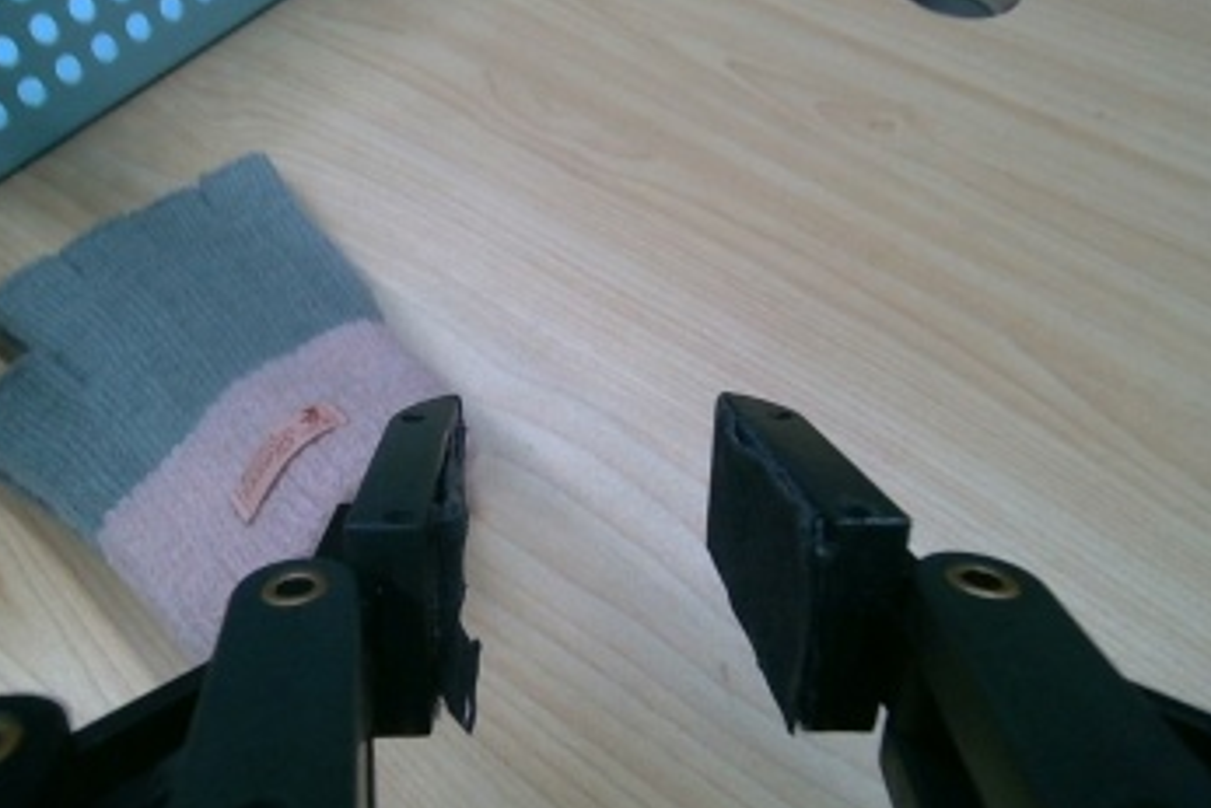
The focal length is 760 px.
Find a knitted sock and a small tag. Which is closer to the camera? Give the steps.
Knitted sock: at (187, 410), depth ≈ 19.3 cm
Small tag: at (320, 417), depth ≈ 17.2 cm
Comparison: 17.2 < 19.3
Closer to the camera: small tag
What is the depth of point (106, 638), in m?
0.189
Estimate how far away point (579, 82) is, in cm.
29.0
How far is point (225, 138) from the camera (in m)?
0.281
